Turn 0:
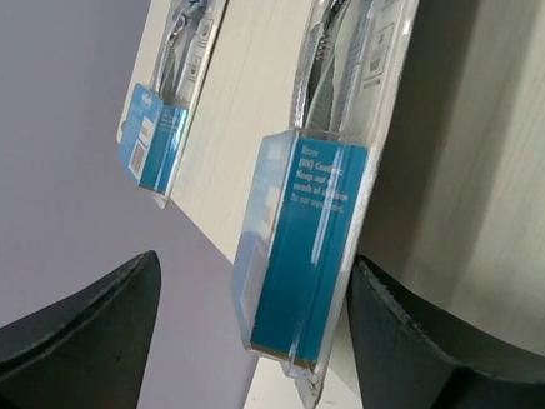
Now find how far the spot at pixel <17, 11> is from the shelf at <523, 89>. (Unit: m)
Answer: 0.562 m
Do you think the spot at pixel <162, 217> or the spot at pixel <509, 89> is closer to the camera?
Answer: the spot at pixel <509, 89>
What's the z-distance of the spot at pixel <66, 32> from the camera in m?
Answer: 0.570 m
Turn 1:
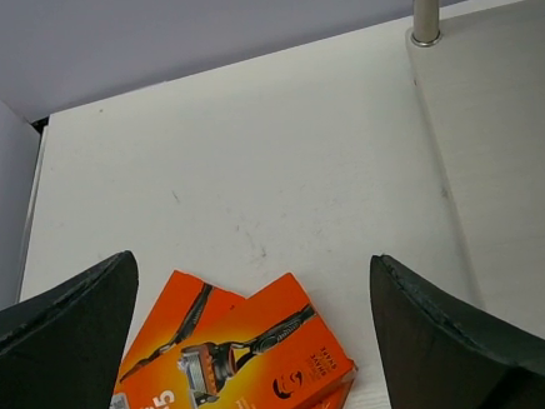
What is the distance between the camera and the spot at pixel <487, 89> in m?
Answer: 0.449 m
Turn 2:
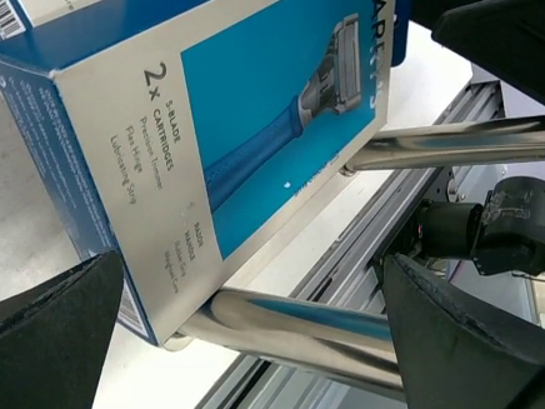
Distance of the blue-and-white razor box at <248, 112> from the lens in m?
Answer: 0.180 m
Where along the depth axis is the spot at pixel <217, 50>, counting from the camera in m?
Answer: 0.155 m
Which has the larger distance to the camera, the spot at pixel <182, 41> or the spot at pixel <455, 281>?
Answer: the spot at pixel <455, 281>
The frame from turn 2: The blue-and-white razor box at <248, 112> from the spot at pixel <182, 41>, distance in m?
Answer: 0.045 m
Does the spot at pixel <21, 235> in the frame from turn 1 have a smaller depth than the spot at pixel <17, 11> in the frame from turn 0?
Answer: no
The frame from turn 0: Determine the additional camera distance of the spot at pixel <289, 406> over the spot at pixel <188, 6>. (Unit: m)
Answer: 0.395 m
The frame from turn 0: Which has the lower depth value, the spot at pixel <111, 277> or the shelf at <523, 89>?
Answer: the spot at pixel <111, 277>
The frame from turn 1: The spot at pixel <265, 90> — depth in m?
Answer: 0.607 m
